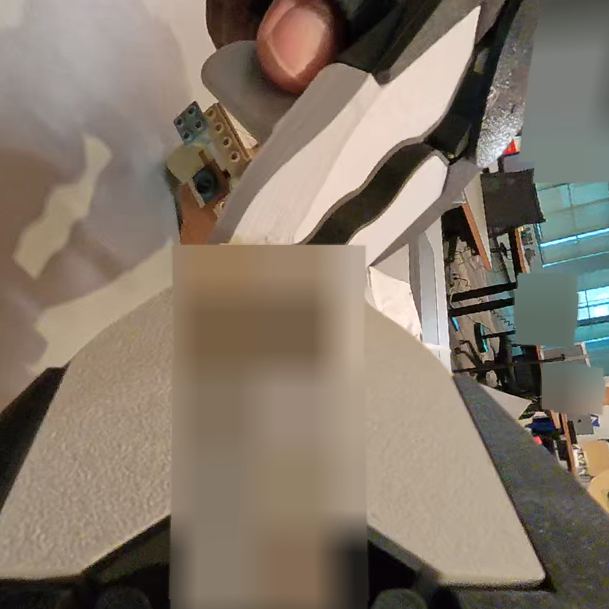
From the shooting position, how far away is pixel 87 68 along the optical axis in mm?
234

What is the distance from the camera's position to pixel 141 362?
0.093 metres

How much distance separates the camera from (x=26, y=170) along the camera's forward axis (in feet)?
0.633

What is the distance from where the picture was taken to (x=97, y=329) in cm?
20.8

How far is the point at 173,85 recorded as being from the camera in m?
0.294

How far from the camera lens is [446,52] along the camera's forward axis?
0.140 meters

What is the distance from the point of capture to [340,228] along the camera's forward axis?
0.160 metres
